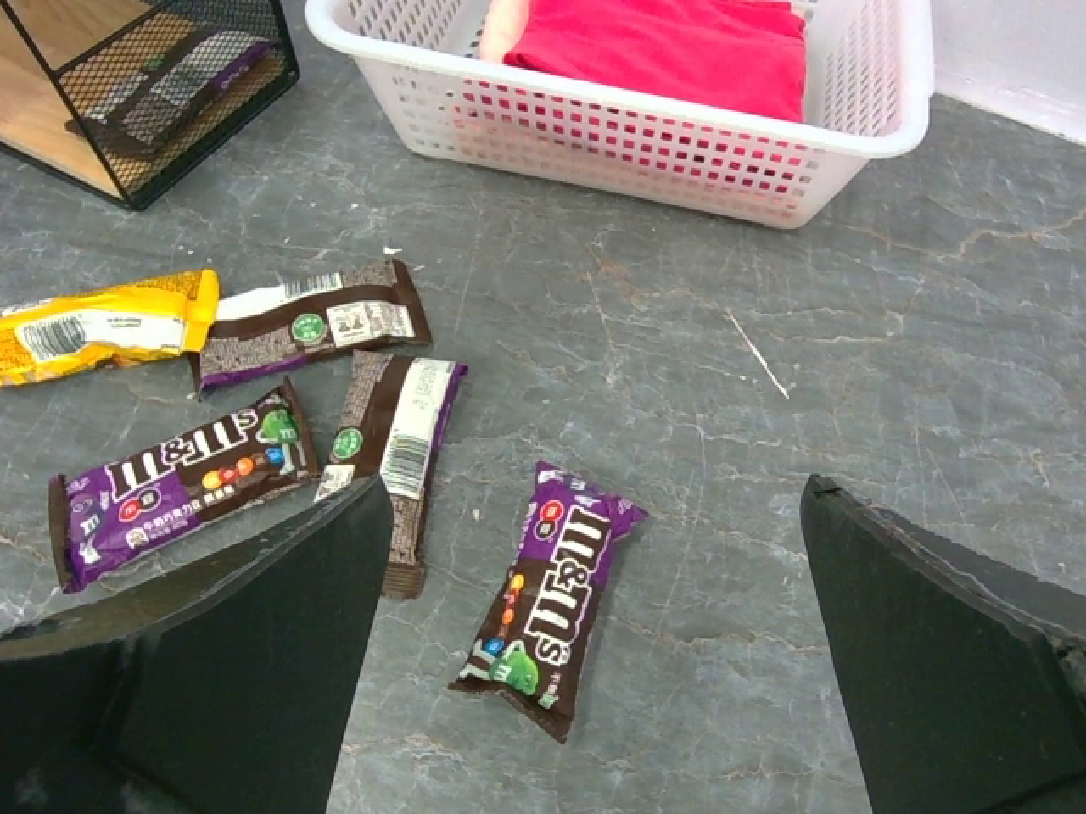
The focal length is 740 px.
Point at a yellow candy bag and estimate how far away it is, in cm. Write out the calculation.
Position in the image: (133, 323)
Opposite edges: (68, 296), (83, 369)
Size in pixels = sqrt((83 - 68)^2 + (369 - 296)^2) = 75 px
Actual size: about 3.8 cm
Depth = focal length * actual size / size in pixels = 740 * 3.8 / 75 = 37.5 cm
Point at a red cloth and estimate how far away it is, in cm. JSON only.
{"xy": [713, 51], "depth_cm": 48.8}
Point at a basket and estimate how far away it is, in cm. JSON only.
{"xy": [698, 156], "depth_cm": 42.0}
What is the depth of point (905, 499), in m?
0.393
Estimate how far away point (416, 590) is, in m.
0.344
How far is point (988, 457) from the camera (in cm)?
41.1
